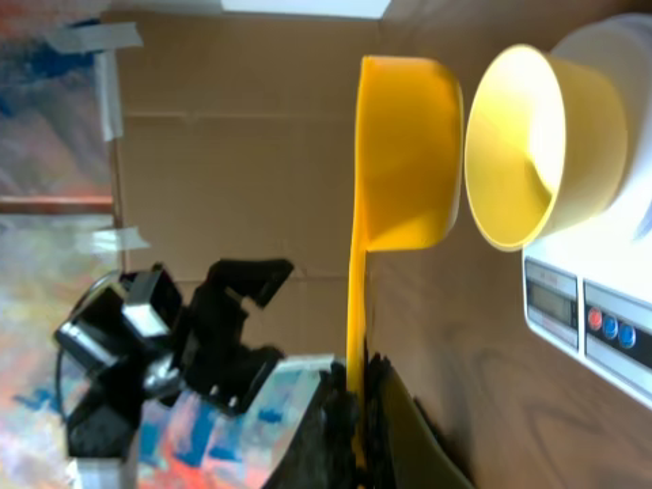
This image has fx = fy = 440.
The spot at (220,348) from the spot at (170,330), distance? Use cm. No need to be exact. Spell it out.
five centimetres
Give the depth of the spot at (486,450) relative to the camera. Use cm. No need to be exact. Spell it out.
forty-eight centimetres
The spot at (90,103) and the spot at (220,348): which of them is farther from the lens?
the spot at (90,103)
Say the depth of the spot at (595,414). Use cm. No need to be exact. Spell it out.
thirty-one centimetres
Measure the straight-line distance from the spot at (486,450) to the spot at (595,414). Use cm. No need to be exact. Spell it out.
twenty-one centimetres
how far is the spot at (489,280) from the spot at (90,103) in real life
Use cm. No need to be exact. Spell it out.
ninety-one centimetres
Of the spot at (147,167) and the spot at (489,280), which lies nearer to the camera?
the spot at (489,280)
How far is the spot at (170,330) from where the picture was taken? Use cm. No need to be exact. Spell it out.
thirty-seven centimetres
